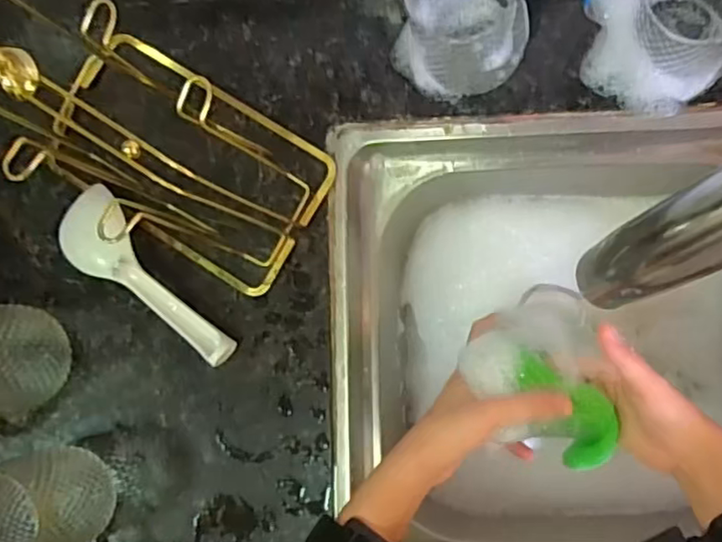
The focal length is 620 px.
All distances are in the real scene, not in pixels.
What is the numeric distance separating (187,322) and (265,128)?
174 mm

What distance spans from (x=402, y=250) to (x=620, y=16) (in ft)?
0.91

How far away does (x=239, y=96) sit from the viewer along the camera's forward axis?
563 millimetres

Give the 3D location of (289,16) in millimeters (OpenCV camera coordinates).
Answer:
(-55, -210, 565)

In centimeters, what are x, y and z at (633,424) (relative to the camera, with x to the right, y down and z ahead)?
(19.3, 10.9, 40.7)

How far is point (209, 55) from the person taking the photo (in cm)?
57.6

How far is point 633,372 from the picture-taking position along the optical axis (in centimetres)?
37.2

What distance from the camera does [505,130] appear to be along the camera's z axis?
1.683 feet

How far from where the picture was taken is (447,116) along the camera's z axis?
20.52 inches

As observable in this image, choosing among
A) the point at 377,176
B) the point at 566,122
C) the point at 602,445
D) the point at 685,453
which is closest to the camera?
the point at 685,453

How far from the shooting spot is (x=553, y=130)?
502 mm

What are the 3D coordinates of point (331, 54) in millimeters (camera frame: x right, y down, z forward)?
(-20, -177, 550)

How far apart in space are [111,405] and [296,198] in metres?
0.24

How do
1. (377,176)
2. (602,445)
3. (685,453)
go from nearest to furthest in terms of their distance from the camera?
(685,453) → (602,445) → (377,176)

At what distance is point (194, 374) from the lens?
0.54 m

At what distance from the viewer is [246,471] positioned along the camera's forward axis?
0.53 m

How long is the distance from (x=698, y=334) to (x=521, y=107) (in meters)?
0.28

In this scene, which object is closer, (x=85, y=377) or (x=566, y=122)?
(x=566, y=122)

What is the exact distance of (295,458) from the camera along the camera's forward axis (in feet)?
1.70

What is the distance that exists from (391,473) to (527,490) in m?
0.24

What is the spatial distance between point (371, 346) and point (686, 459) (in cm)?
26.9

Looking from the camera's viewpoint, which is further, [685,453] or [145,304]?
[145,304]

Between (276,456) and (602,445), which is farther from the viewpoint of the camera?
(276,456)
